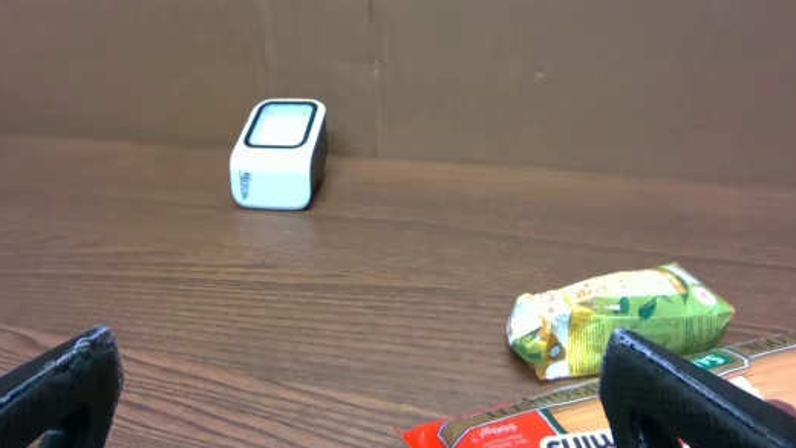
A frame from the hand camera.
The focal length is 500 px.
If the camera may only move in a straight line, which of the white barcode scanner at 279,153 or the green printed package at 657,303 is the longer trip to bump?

The white barcode scanner.

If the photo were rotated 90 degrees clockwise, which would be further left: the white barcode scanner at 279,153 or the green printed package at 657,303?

The green printed package.

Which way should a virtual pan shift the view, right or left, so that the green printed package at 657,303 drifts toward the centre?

Right.

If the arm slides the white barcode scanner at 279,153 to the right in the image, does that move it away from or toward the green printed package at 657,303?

Toward.

